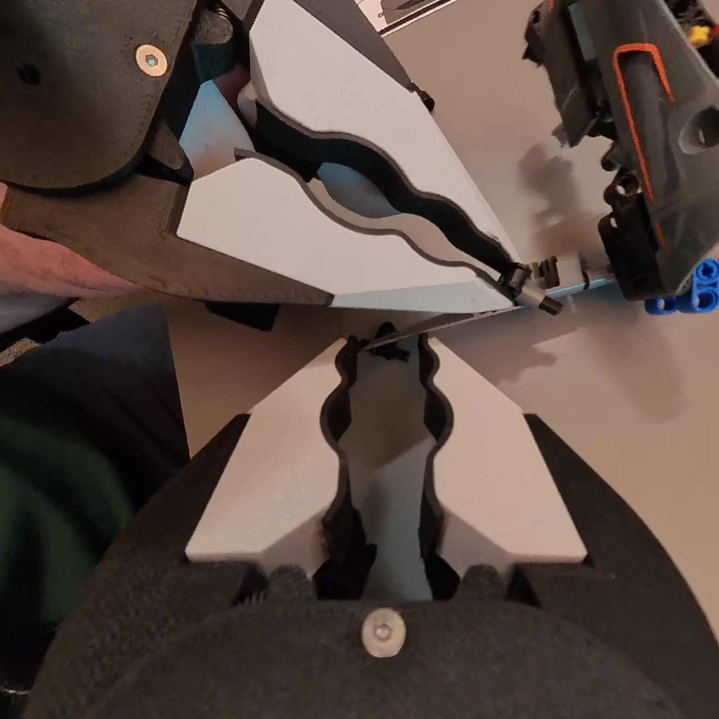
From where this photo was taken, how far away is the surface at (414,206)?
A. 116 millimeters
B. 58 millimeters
A. 116 millimeters
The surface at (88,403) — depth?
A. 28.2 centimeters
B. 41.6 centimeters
A. 28.2 centimeters
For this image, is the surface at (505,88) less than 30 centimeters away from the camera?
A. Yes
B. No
A. Yes
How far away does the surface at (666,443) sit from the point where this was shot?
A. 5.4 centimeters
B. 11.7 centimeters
B. 11.7 centimeters
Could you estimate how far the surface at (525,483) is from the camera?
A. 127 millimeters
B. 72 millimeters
B. 72 millimeters
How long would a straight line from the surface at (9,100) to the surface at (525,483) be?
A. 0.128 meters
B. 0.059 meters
A. 0.128 meters
